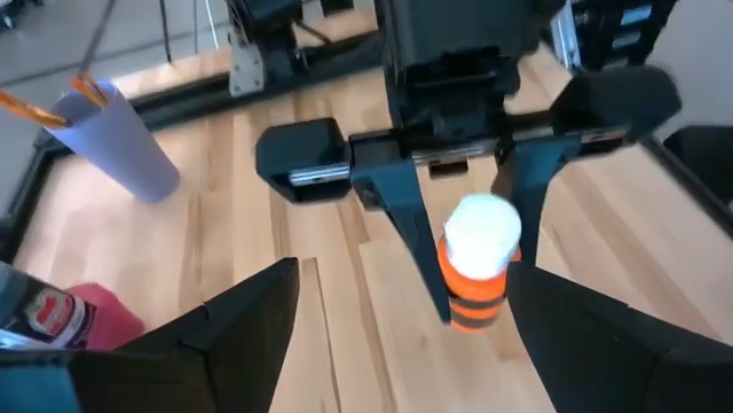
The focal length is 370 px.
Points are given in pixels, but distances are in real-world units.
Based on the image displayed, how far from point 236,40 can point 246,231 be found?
274mm

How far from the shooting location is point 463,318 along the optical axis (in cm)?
17.2

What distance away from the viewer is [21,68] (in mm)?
2490

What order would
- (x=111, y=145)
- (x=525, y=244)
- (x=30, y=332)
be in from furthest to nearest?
1. (x=111, y=145)
2. (x=30, y=332)
3. (x=525, y=244)

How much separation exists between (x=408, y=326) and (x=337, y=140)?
0.208m

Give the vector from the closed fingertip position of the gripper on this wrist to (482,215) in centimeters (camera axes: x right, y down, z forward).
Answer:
(3.1, -1.7, 2.6)

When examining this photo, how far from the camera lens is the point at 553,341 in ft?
0.274

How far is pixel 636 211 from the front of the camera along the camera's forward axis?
34.9 cm

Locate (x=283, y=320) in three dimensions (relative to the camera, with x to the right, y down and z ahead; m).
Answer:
(-0.022, 0.028, 0.093)

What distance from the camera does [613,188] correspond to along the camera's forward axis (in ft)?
1.204

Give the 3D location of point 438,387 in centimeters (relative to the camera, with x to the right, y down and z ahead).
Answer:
(5.4, 14.0, 29.1)

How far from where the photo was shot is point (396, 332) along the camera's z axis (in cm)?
32.1

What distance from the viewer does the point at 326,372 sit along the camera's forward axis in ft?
1.020

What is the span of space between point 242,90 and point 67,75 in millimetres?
2642

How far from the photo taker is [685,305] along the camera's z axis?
29.6 centimetres

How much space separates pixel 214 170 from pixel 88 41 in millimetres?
2966

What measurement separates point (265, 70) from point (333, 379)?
41.4 centimetres

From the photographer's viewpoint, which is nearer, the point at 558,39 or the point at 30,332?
the point at 30,332

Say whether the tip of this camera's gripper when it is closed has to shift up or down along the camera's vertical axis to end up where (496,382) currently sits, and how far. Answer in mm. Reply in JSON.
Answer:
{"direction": "down", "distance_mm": 115}

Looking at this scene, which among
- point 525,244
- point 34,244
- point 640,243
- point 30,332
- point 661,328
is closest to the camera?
point 661,328

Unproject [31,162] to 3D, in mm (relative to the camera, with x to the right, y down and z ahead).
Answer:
(-475, -67, 516)

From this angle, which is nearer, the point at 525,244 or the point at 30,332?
the point at 525,244

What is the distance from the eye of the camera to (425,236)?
0.167 m

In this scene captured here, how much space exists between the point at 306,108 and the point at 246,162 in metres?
0.114

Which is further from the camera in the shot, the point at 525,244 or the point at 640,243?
the point at 640,243

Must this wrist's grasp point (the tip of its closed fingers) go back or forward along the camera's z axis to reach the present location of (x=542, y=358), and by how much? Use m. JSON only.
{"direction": "back", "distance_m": 0.021}

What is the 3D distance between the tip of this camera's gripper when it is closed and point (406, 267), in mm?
249
